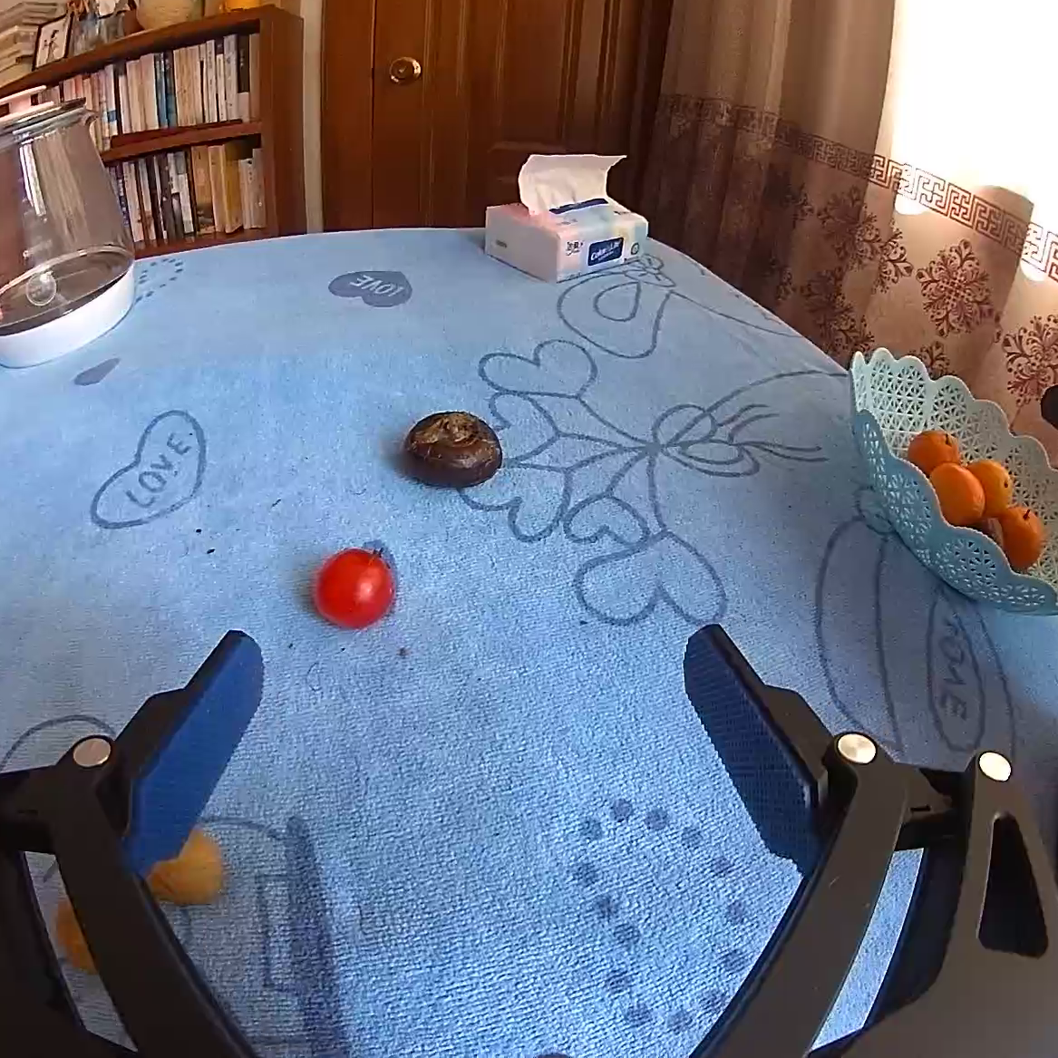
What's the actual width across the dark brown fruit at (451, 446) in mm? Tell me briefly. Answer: Somewhere near 43 millimeters.
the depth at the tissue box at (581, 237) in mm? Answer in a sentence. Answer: Its depth is about 430 millimeters.
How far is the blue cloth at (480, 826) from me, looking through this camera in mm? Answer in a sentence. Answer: The depth is 139 millimeters.
